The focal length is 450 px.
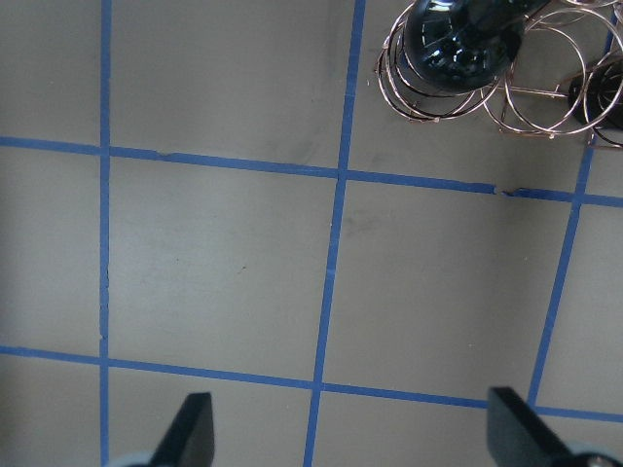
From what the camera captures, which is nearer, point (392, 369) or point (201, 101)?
point (201, 101)

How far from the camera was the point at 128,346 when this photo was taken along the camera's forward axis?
0.510 meters

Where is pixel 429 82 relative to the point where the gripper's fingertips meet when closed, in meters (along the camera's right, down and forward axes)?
(0.062, -0.157, 0.133)

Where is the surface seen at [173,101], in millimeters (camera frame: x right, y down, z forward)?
(-143, -129, 449)

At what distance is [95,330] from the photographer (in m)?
0.507

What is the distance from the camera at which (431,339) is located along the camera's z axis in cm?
49.1

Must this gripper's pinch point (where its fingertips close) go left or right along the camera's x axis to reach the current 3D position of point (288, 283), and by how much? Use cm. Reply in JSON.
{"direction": "left", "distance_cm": 4.2}

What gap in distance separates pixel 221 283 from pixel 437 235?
23.6cm

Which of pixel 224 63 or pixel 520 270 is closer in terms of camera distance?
pixel 224 63

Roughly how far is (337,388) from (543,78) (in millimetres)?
386

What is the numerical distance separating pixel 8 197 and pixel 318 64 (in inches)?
14.09

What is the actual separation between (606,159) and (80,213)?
542 mm

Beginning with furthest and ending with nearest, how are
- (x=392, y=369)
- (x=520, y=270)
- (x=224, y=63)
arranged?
(x=392, y=369) → (x=520, y=270) → (x=224, y=63)

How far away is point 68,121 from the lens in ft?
1.503

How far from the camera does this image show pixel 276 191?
46.4cm

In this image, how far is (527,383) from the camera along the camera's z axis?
0.497m

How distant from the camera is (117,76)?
446 mm

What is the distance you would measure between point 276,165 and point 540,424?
372mm

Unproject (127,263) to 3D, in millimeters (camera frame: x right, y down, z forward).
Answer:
(-206, 35, 488)

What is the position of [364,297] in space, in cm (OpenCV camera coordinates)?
(5.1, 7.2, 48.4)

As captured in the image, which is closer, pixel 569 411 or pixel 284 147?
pixel 284 147

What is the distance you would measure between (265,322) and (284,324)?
22 millimetres

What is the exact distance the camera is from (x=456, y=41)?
0.258m

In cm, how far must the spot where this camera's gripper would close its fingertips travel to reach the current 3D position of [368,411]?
38.5

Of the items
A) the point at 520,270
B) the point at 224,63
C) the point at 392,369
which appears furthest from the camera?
the point at 392,369

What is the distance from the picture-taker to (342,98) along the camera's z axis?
1.448ft

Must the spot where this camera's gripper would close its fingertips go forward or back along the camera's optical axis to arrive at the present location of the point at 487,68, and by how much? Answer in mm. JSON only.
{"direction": "forward", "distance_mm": 112}
